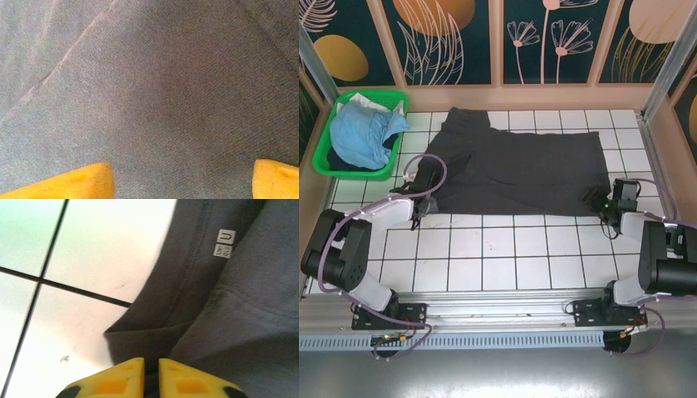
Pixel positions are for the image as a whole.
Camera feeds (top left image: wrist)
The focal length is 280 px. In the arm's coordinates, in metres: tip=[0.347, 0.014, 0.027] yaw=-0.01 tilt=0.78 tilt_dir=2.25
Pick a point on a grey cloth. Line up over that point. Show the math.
Grey cloth: at (162, 42)
Going straight down, the gripper lands at: (207, 166)
Offset right in the image ≈ -0.019 m
Offset up in the image ≈ 0.051 m
Image right, in the arm's axes = (cos(yaw), sin(yaw)) = (cos(-0.01), sin(-0.01)) = (1.000, -0.010)
Image up, in the arm's axes = (-sin(yaw), cos(yaw)) = (0.010, 1.000)
Move = offset right × image right + offset up × image up = -0.019 × (1.000, -0.010) + 0.051 × (0.010, 1.000) = (-0.018, 0.051) m
Target = tip + move = (0.347, 0.014) + (-0.018, 0.051) = (0.329, 0.065) m
Length of the move = √((-0.018)² + 0.051²) = 0.054 m
Lined up already (within 0.02 m)? 0.054 ≥ 0.02, so no
